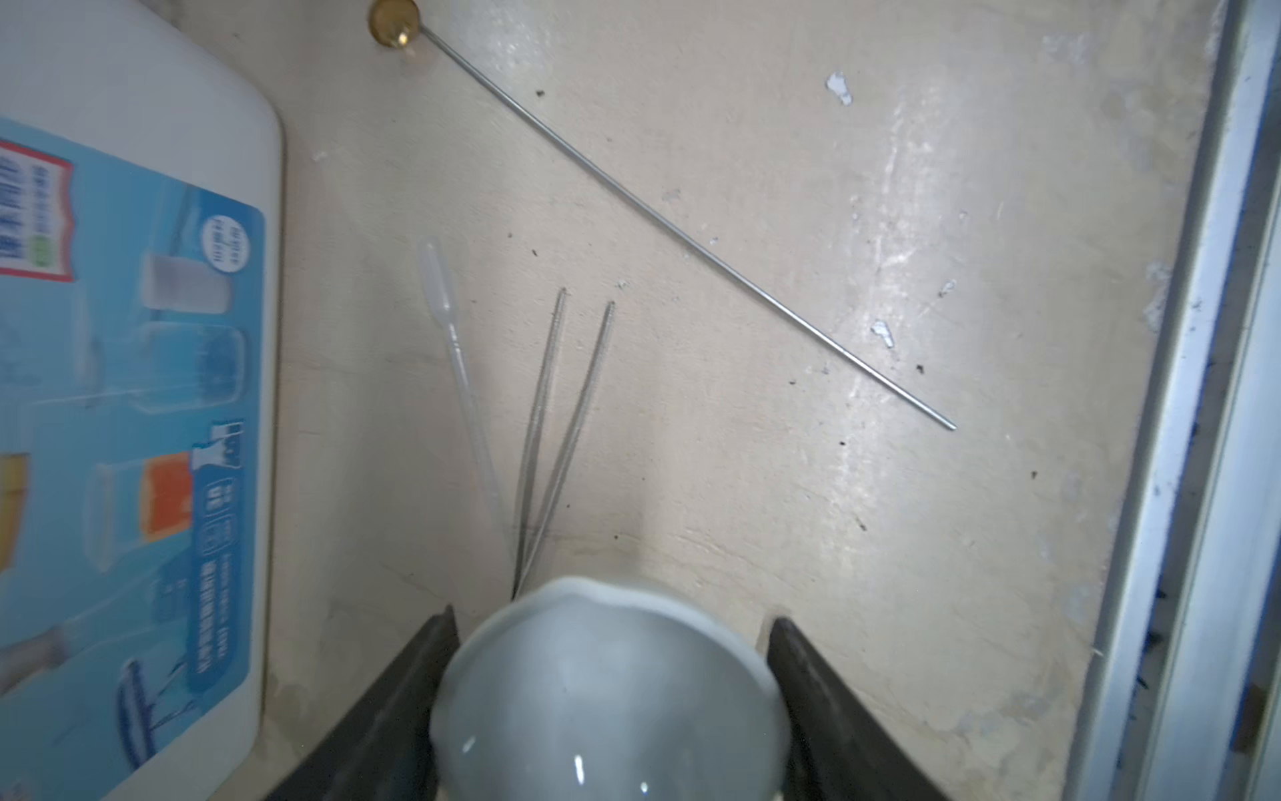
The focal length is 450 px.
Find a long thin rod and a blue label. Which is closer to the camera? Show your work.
Long thin rod: pixel (509, 101), depth ≈ 17.2 cm
Blue label: pixel (131, 254), depth ≈ 13.2 cm
Depths: 13.2 < 17.2
Answer: blue label
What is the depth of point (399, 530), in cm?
19.2
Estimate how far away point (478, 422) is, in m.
0.183
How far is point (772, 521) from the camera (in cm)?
16.7
